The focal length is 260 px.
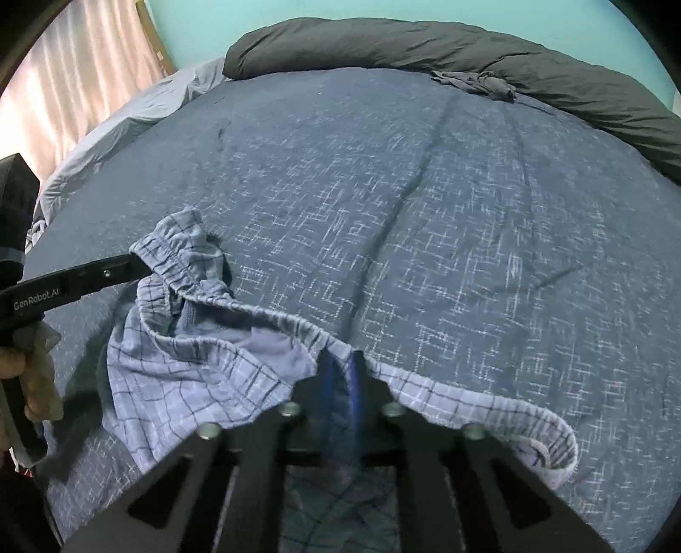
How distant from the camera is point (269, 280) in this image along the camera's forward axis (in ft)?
0.57

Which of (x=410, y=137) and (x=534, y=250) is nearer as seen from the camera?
(x=534, y=250)

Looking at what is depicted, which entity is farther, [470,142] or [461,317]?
[470,142]

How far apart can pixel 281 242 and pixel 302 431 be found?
146 mm

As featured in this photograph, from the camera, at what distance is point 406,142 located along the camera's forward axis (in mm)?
251

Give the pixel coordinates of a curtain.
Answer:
(85, 64)

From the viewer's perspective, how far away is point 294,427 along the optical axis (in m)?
0.07

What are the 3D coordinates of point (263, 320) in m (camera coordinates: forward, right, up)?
(0.141, -0.042, -0.015)

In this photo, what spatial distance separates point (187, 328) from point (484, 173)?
0.926 feet

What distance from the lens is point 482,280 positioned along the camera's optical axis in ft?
0.49

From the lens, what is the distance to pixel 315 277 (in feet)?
0.55

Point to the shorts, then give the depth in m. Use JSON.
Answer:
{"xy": [192, 374], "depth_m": 0.135}

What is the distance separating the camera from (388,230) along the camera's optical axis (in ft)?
0.59

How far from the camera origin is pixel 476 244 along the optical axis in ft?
0.54

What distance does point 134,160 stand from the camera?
1.394ft

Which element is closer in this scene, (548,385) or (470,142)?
(548,385)

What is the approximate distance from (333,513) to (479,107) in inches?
21.49

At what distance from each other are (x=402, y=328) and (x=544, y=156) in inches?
12.30

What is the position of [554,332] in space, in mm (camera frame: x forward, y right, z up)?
(121, 132, -24)
